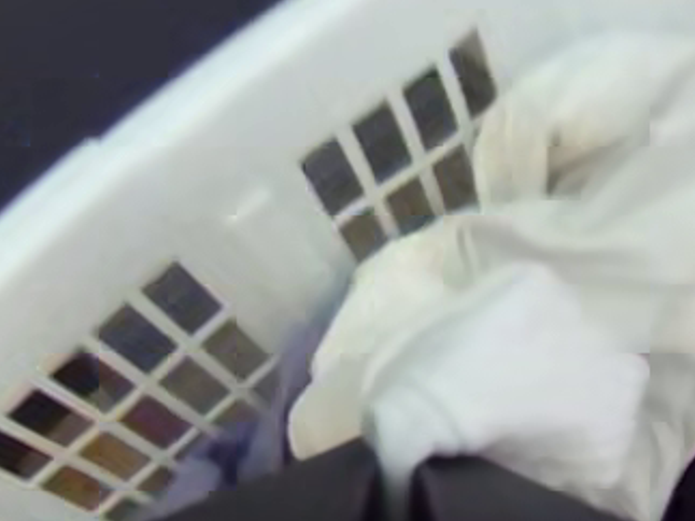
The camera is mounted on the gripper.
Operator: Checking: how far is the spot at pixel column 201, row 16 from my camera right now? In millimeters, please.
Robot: 792 mm
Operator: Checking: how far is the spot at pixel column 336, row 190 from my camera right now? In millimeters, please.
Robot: 250 mm
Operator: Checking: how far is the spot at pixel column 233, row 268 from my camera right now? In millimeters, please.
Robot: 239 mm
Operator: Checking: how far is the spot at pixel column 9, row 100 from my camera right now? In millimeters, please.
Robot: 696 mm
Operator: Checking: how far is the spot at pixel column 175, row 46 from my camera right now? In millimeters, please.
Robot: 791 mm
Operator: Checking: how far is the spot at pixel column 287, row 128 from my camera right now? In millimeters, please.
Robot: 218 mm
